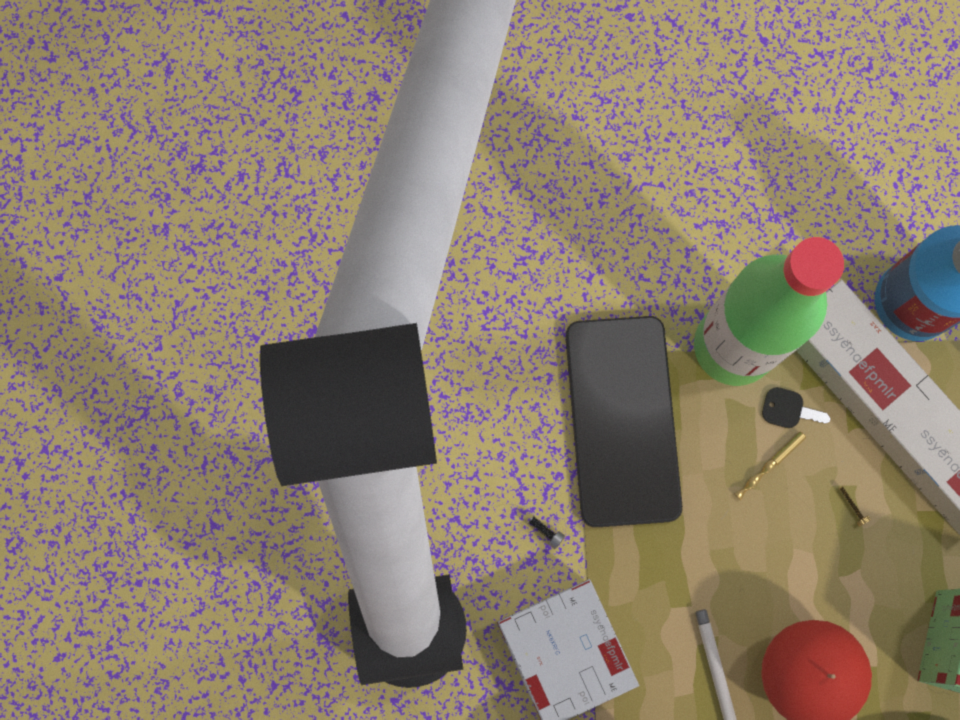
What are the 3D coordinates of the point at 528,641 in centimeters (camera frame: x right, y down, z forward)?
(3.2, 18.8, 94.4)

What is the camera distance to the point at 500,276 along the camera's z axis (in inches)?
40.20

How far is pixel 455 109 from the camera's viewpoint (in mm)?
671

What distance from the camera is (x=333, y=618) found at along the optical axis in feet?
3.194

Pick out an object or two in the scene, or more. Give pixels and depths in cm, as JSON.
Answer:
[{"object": "bolt", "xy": [547, 532], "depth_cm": 97.8}]

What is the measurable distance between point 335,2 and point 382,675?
1.661 feet

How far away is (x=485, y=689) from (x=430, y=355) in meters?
0.236

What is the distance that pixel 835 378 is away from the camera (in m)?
0.985

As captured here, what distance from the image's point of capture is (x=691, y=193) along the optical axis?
1.036m

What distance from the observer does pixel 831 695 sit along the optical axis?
0.906 meters

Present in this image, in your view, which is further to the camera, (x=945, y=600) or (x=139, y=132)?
(x=139, y=132)

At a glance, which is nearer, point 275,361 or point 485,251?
point 275,361

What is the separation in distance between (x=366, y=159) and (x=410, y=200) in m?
0.424

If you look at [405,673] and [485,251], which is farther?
[485,251]

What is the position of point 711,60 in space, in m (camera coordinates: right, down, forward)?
(0.173, -0.224, 1.055)

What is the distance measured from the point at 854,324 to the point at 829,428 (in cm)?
7.8

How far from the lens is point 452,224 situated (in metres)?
0.640

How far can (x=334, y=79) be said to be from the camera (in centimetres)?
104.7
